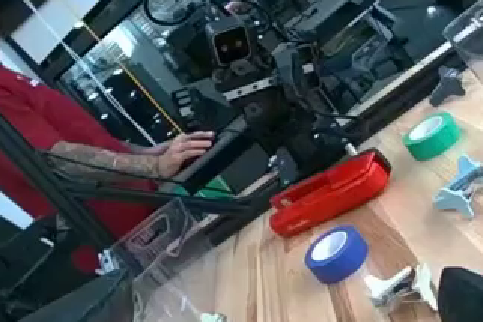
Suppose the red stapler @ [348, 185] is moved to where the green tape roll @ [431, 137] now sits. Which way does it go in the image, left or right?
Right.
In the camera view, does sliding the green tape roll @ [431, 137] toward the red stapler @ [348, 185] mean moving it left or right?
Left.
